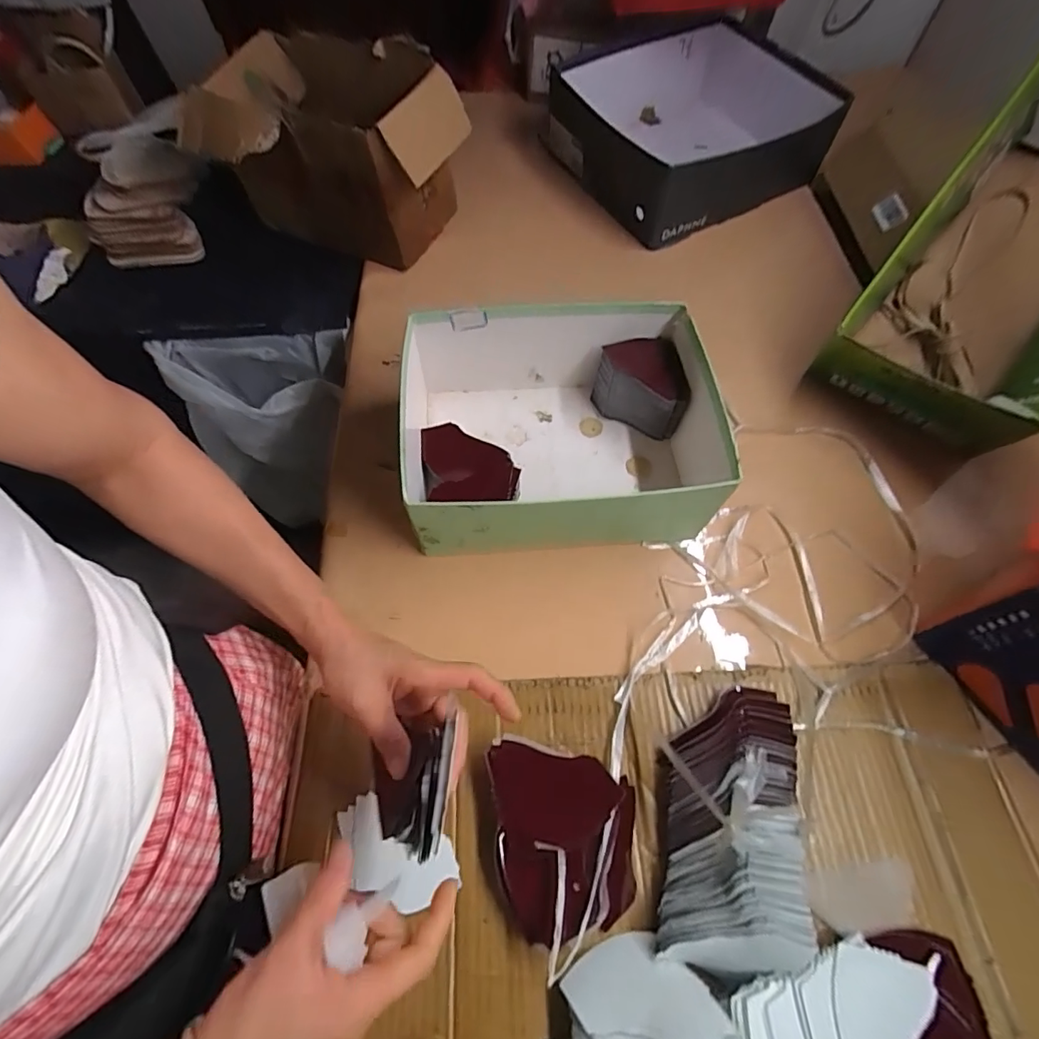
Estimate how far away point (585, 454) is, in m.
0.462
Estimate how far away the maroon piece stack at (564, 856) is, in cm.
39.0
